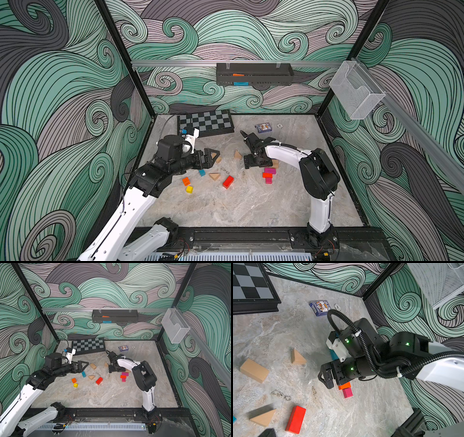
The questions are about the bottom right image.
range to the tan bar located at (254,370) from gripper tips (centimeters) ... 30.2
